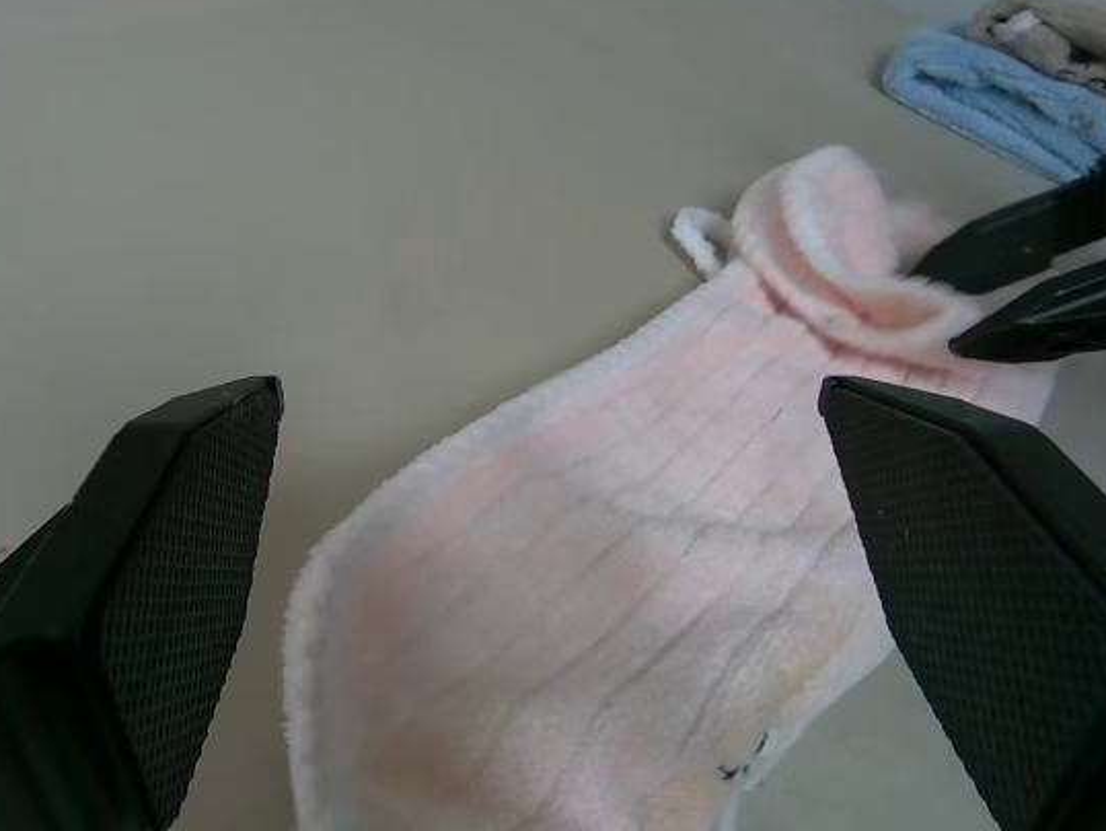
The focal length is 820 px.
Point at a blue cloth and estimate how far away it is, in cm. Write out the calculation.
Location: (1053, 126)
Opposite edges: (984, 145), (1024, 64)
Size in the image = √((1024 − 984)² + (145 − 64)²) = 90 px
Real size ≈ 4.9 cm
Distance from the camera = focal length × real size / size in the image = 820 × 4.9 / 90 = 44.6 cm
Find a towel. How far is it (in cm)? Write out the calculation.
Location: (582, 624)
Opposite edges: (506, 406), (800, 731)
Size in the image = √((800 − 506)² + (731 − 406)²) = 438 px
Real size ≈ 9.7 cm
Distance from the camera = focal length × real size / size in the image = 820 × 9.7 / 438 = 18.2 cm
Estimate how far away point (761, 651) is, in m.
0.18
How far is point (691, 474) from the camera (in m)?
0.21
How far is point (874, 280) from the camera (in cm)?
27.0
